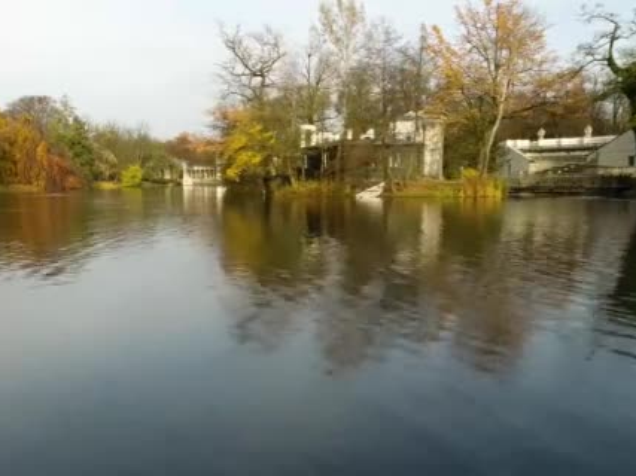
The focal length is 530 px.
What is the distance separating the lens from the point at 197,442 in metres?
4.17

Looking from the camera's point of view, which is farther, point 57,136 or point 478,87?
point 57,136

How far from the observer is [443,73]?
3639 centimetres

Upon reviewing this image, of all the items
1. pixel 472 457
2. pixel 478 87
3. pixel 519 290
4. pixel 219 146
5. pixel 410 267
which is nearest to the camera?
pixel 472 457

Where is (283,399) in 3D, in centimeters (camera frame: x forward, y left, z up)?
(493, 32, -150)

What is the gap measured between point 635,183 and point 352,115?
2304 cm

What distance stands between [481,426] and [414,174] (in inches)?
1439

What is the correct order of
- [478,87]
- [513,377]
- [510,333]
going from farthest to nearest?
[478,87], [510,333], [513,377]

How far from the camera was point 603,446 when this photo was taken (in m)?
4.28

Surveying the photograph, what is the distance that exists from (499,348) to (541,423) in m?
1.85

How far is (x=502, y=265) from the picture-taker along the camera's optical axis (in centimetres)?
1184

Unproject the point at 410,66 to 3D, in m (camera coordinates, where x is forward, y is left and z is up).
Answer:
(37.74, -6.44, 12.08)

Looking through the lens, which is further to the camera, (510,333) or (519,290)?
(519,290)

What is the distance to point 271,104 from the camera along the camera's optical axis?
131 feet

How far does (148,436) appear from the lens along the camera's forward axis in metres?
4.25

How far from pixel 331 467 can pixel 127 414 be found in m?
1.95

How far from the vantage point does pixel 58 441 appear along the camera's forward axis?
4160mm

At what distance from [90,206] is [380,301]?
2903 cm

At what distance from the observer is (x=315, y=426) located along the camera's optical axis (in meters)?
4.46

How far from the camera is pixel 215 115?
43.8 meters

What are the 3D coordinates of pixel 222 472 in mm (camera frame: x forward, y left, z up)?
(3780, 688, -1687)

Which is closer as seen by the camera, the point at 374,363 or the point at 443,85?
the point at 374,363

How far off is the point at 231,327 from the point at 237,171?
36.1 meters
